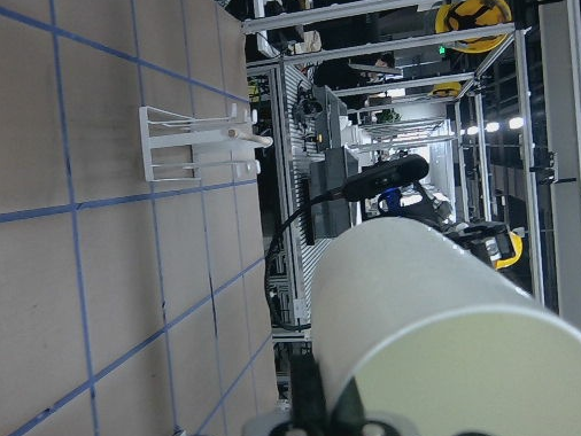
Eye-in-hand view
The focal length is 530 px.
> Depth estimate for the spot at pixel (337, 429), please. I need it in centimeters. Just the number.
12.3
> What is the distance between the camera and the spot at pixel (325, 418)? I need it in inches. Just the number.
5.1
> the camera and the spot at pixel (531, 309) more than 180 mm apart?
no
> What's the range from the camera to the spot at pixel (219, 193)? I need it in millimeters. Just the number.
1301
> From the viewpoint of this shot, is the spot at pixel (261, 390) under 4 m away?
yes
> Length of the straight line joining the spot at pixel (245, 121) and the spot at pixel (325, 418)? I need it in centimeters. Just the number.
91.4
